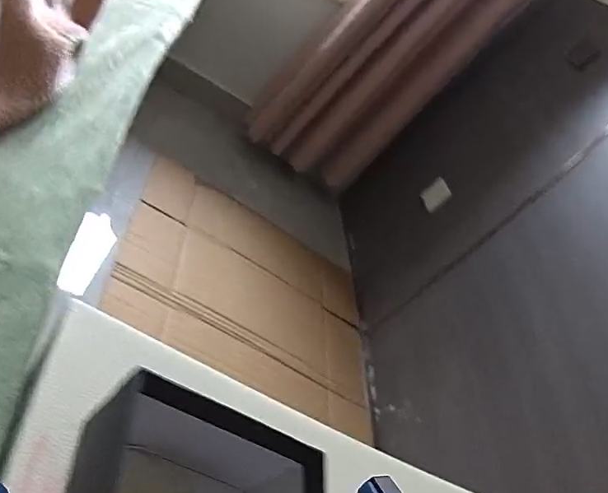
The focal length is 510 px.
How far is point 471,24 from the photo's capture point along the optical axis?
4.688 ft

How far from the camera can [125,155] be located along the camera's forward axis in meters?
1.196

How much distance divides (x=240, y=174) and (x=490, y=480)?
3.550 feet

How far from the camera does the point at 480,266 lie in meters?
1.151

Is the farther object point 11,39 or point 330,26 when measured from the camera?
point 330,26

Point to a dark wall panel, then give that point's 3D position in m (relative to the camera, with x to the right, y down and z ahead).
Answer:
[588, 308], at (0.549, 0.085, 0.854)

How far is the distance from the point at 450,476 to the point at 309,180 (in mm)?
1182

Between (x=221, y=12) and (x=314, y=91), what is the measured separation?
389 millimetres

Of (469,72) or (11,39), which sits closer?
(11,39)

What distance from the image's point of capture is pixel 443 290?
120.5 cm

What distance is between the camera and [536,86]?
128.7 cm

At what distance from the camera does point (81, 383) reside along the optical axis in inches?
8.83

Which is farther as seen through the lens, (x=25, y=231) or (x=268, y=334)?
(x=268, y=334)

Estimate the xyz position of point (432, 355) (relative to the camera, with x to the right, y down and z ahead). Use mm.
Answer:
(299, 236, 1120)

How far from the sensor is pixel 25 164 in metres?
0.301

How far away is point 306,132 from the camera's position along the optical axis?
1.635 meters

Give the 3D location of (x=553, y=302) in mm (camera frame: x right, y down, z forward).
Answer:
(506, 86, 931)

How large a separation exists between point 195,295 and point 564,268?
2.531 feet
